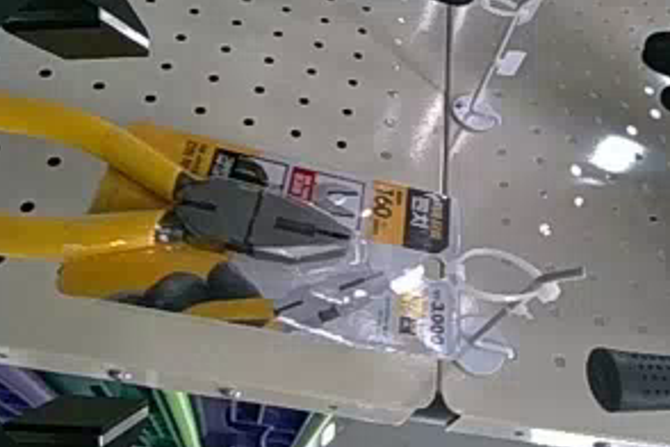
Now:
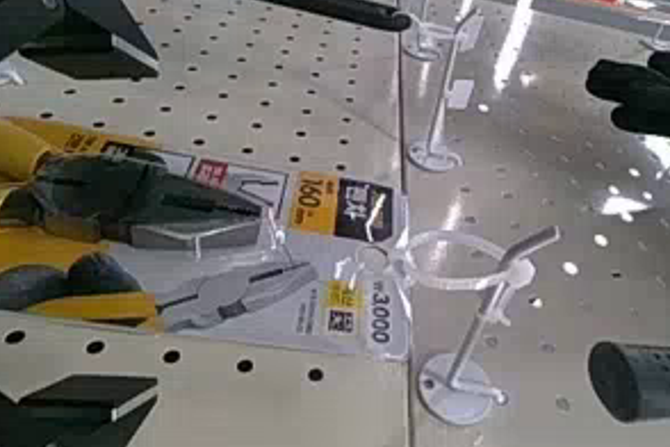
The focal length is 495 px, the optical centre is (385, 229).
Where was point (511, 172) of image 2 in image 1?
[546, 134]
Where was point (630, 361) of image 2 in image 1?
[618, 367]
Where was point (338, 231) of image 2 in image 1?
[406, 242]
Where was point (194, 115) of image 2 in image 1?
[253, 57]
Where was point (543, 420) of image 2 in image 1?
[542, 375]
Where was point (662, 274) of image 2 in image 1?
[665, 249]
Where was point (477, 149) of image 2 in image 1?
[517, 106]
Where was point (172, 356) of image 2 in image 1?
hidden
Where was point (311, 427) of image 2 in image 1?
[362, 370]
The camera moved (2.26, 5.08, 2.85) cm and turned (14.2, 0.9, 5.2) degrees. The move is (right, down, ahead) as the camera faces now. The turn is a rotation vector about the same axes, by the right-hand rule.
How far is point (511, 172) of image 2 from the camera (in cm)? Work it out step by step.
Same point in image 1: (546, 134)
Lens distortion: small
Corrected for the turn = (546, 134) rotated by (-14.2, -0.9, -5.2) degrees = (531, 244)
Disparity in y = 244 − 172 = 72 px
Pixels from centre = 244 − 229 = 15 px
Depth = (focal length × move down − pixels from centre × move ahead) / disparity = (495 × 5.08 − 15 × 2.85) / 72 = (2514.6 − 42.75) / 72 = 2471.85 / 72 = 34.3 cm
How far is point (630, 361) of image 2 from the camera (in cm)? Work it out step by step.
Same point in image 1: (618, 367)
Lens distortion: small
Corrected for the turn = (618, 367) rotated by (-14.2, -0.9, -5.2) degrees = (650, 485)
Disparity in y = 485 − 361 = 124 px
Pixels from centre = 485 − 229 = 256 px
Depth = (focal length × move down − pixels from centre × move ahead) / disparity = (495 × 5.08 − 256 × 2.85) / 124 = (2514.6 − 729.6) / 124 = 1785 / 124 = 14.4 cm
